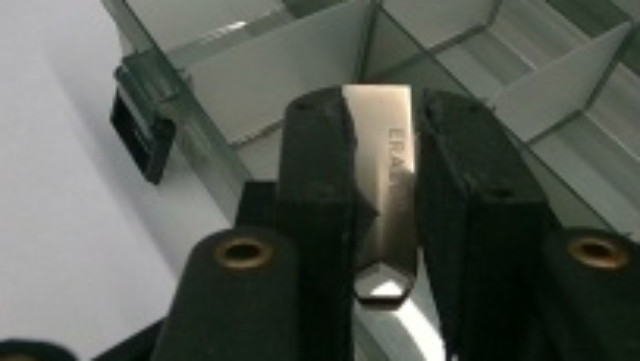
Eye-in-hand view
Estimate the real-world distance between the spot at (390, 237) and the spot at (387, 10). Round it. Approx. 13cm
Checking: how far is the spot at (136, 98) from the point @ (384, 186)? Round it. Approx. 11cm
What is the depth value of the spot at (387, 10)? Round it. Approx. 21cm
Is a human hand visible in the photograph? No, none is visible.
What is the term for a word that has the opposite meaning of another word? An antonym
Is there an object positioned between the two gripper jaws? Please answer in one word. Yes
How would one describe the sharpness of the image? Somewhat soft and blurry
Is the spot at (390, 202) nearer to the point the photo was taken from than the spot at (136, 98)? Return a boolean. True
